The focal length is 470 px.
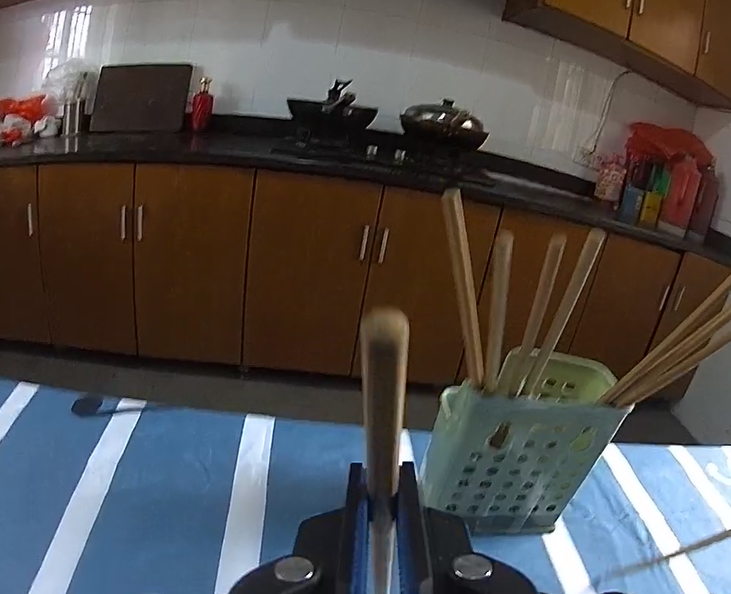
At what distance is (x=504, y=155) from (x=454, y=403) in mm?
1848

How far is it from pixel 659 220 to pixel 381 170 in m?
1.308

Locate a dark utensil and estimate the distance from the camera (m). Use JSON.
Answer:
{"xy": [98, 406], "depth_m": 0.408}

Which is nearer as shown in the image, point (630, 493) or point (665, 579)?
point (665, 579)

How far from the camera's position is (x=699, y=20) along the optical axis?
1.349m

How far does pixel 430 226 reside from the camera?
1.443 metres

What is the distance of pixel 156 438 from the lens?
38.7 centimetres

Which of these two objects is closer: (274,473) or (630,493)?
(274,473)

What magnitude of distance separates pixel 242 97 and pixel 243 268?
811mm

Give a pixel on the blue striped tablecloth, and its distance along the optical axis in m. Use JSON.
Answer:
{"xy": [64, 522], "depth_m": 0.274}

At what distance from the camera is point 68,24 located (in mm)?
1531

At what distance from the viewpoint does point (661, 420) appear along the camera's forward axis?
177.9 cm

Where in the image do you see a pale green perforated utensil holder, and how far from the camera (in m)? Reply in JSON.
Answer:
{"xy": [517, 461], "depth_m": 0.312}

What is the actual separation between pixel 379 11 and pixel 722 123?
1.669 metres

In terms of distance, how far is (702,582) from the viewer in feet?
0.966

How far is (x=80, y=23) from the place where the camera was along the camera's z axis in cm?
154.2

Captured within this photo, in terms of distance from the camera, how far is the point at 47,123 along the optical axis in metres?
1.587

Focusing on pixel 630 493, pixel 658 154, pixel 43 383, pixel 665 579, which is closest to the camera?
pixel 665 579

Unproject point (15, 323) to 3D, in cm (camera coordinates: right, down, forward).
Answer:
(-134.1, 4.7, 143.0)

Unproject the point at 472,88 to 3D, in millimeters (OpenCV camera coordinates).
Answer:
(440, -894, 1816)
